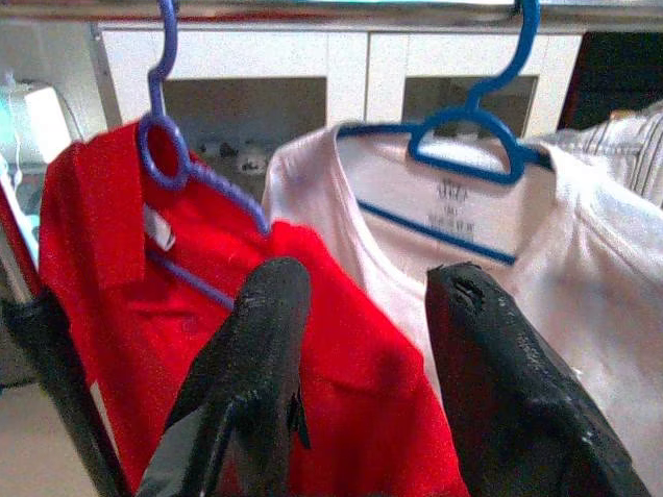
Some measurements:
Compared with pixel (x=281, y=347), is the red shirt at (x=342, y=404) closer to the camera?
No.
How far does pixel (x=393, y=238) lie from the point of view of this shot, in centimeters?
33.2 cm.
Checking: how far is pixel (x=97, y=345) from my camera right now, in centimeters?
33.0 cm.
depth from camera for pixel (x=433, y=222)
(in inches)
12.3 in.
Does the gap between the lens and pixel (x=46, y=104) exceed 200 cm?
No.
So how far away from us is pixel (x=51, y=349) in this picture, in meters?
0.280 m.
